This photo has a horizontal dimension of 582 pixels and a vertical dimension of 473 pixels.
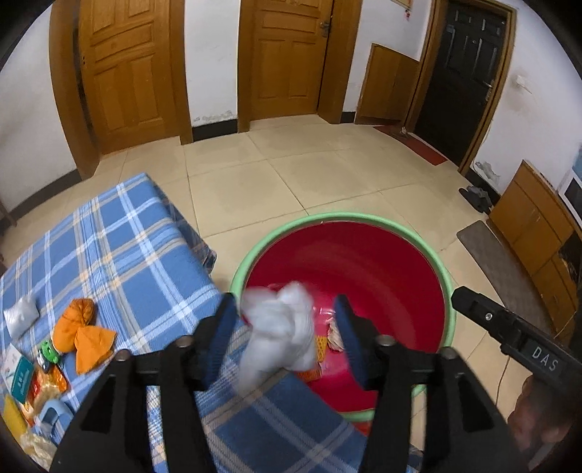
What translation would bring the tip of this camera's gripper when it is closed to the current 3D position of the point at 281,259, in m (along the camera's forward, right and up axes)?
(0.159, -0.009, 0.011)

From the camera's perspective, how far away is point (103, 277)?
167mm

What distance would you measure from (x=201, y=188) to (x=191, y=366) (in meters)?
1.19

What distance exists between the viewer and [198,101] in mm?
1249

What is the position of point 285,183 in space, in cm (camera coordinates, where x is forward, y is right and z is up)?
(119.3, -1.6, 31.1)

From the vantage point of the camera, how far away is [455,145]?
171.5cm

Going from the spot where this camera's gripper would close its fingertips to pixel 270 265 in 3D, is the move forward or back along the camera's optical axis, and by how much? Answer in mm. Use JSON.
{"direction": "forward", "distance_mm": 145}

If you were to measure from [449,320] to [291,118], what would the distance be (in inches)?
81.54

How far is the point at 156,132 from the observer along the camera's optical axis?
1.43 meters

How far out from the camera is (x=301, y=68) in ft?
5.12

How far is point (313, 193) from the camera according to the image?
1.16m

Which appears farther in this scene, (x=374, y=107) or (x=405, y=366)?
(x=374, y=107)

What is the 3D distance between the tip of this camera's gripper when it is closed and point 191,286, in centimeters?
9.3

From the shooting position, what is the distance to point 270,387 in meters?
0.13

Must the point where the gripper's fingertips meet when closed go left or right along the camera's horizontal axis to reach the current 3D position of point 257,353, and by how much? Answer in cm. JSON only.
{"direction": "left", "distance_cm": 2.1}

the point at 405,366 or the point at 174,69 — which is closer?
the point at 405,366

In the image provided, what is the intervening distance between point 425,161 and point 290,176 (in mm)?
1333

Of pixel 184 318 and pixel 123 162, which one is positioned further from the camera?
pixel 123 162

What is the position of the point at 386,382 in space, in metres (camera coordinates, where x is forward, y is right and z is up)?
(0.054, 0.030, -0.044)

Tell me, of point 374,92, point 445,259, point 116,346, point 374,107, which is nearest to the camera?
point 116,346

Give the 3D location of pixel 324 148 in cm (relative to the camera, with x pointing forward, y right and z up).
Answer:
(151.1, 26.0, 66.6)

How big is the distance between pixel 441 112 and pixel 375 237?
99.86 inches

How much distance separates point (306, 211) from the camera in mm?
1061

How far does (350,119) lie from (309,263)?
2104 mm

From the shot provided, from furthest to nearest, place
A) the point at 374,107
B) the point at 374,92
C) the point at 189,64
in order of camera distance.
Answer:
the point at 374,107 > the point at 374,92 > the point at 189,64

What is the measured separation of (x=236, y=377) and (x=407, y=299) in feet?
0.83

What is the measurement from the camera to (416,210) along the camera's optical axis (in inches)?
45.75
